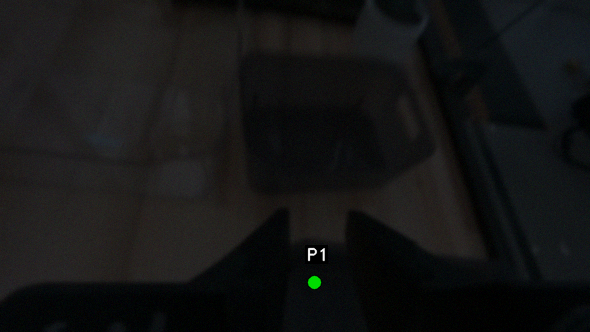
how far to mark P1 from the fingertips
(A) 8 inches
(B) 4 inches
A

